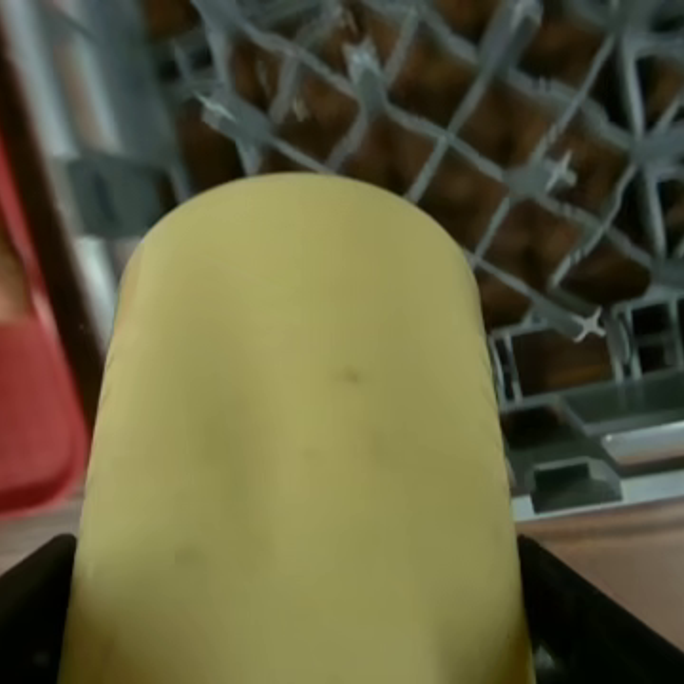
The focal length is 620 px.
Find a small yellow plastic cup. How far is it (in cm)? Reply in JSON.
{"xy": [297, 380], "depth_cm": 7.8}
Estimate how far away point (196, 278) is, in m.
0.090
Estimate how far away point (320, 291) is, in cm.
8.4
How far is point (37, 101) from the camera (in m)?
0.218
